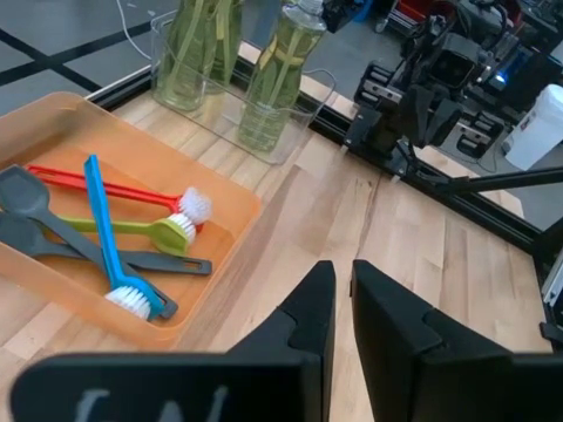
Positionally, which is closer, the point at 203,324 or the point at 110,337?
the point at 110,337

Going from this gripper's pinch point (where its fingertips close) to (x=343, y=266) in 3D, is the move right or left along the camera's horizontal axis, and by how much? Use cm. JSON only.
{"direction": "right", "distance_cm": 6.3}

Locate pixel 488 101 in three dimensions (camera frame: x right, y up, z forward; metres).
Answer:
(2.091, 1.109, 3.675)

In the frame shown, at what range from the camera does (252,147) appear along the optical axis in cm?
58.0

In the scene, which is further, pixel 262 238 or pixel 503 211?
pixel 503 211

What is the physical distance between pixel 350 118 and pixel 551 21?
11.857ft

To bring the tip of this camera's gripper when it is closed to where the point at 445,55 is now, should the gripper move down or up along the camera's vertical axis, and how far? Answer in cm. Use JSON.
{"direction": "up", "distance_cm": 19.9}

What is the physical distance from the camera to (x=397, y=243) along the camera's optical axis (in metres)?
0.564

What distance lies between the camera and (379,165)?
66.5 cm

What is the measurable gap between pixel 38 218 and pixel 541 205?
3366 millimetres

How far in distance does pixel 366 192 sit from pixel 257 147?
19.3cm

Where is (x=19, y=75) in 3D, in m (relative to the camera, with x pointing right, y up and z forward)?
(-1.134, 0.588, 1.729)

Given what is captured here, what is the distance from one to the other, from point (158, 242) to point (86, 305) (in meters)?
0.104

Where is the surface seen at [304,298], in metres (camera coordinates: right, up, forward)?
(0.005, -0.018, 0.079)

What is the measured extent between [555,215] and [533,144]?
633mm

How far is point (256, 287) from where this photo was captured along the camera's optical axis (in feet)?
1.408

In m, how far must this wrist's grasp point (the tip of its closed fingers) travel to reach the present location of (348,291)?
0.377

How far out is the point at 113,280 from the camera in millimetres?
350

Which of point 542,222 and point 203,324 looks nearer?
point 203,324

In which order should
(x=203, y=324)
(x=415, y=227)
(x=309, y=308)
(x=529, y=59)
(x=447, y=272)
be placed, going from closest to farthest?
(x=309, y=308) < (x=203, y=324) < (x=447, y=272) < (x=415, y=227) < (x=529, y=59)

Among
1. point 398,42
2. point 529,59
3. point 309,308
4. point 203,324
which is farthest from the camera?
point 398,42

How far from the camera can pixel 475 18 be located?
1.423 feet

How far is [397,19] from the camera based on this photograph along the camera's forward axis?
3.850m

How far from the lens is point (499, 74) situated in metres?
3.557

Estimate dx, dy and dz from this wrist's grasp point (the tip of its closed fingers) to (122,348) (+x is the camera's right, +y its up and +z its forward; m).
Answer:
(-0.157, -0.101, 0.232)

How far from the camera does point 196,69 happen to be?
0.555 m

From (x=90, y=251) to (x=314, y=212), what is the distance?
290mm
